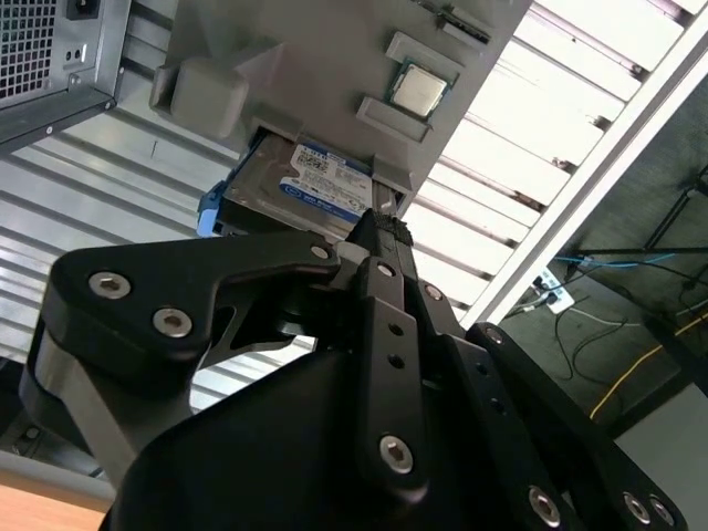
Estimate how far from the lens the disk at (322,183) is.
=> ~280 mm.
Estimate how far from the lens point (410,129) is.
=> ~332 mm.
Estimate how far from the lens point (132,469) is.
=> ~54 mm.
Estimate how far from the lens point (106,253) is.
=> ~79 mm.
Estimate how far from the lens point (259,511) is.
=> ~55 mm.
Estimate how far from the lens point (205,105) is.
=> ~202 mm.
